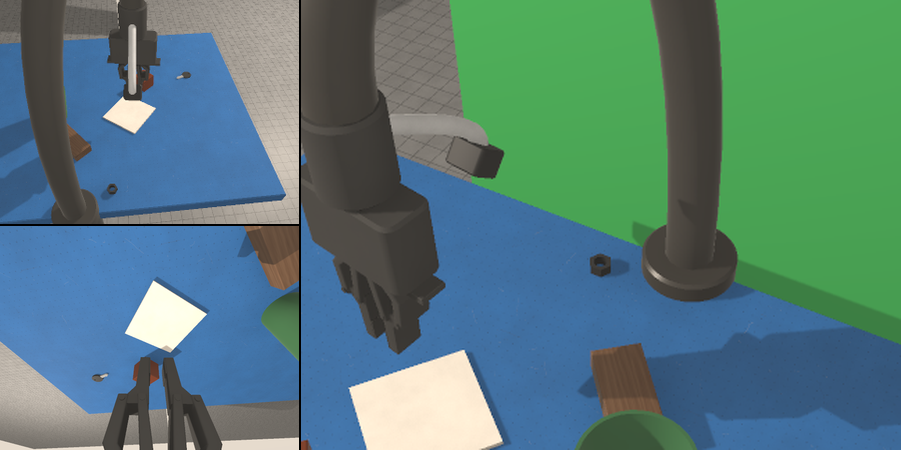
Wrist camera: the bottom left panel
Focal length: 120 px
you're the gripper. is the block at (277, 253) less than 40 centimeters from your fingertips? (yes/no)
Yes
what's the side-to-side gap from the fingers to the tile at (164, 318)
Right by 1.6 centimeters
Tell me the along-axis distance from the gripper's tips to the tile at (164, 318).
About 8.8 centimeters
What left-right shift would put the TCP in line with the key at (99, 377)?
Left by 13.5 centimeters
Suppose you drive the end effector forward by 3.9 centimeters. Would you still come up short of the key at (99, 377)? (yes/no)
Yes
